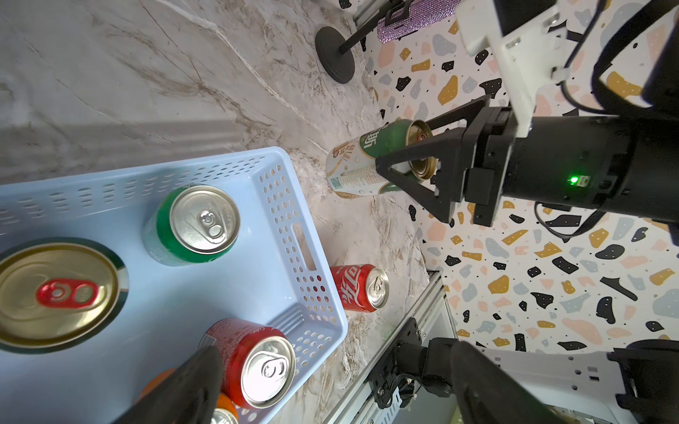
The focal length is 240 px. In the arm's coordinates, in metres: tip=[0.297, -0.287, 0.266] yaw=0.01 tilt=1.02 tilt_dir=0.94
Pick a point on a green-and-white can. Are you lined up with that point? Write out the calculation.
Green-and-white can: at (189, 233)
Going straight down, the gripper lands at: (180, 318)
Gap right in the image ≈ -0.029 m (measured in the arm's xy plane; from this camera angle, the point appears right of the landing spot)
Gap up in the image ≈ 0.066 m
Image right, in the arm's axes = (cos(yaw), sin(yaw)) = (cos(0.01), sin(0.01)) = (1.000, 0.010)
Image up, in the arm's axes = (-sin(yaw), cos(yaw)) = (-0.010, 1.000)
Move = gap right · image right + gap up · image up = -0.029 · (1.000, 0.010) + 0.066 · (-0.010, 1.000) = (-0.030, 0.066) m
New position = tip + move = (0.297, -0.287) + (-0.030, 0.066) = (0.267, -0.221) m
Length of the move = √((-0.030)² + 0.066²) = 0.072 m
Lined up (within 0.02 m)? 0.072 ≥ 0.02, so no
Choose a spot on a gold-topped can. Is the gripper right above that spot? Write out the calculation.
Gold-topped can: at (64, 281)
Going straight down, the gripper lands at: (180, 318)
Gap right in the image ≈ -0.088 m
Gap up in the image ≈ 0.030 m
Image right, in the arm's axes = (cos(yaw), sin(yaw)) = (cos(0.01), sin(0.01)) = (1.000, 0.010)
Image up, in the arm's axes = (-sin(yaw), cos(yaw)) = (-0.010, 1.000)
Move = gap right · image right + gap up · image up = -0.088 · (1.000, 0.010) + 0.030 · (-0.010, 1.000) = (-0.088, 0.029) m
New position = tip + move = (0.297, -0.287) + (-0.088, 0.029) = (0.209, -0.258) m
Length of the move = √((-0.088)² + 0.029²) = 0.093 m
Lined up (within 0.02 m)? 0.093 ≥ 0.02, so no
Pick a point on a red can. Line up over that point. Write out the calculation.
Red can: at (361, 281)
Going straight down, the gripper lands at: (180, 318)
Gap right in the image ≈ 0.185 m
Gap up in the image ≈ 0.039 m
Image right, in the arm's axes = (cos(yaw), sin(yaw)) = (cos(0.01), sin(0.01)) = (1.000, 0.010)
Image up, in the arm's axes = (-sin(yaw), cos(yaw)) = (-0.010, 1.000)
Move = gap right · image right + gap up · image up = 0.185 · (1.000, 0.010) + 0.039 · (-0.010, 1.000) = (0.185, 0.041) m
New position = tip + move = (0.297, -0.287) + (0.185, 0.041) = (0.482, -0.246) m
Length of the move = √(0.185² + 0.041²) = 0.189 m
Lined up to begin with (within 0.02 m)? 0.189 ≥ 0.02, so no
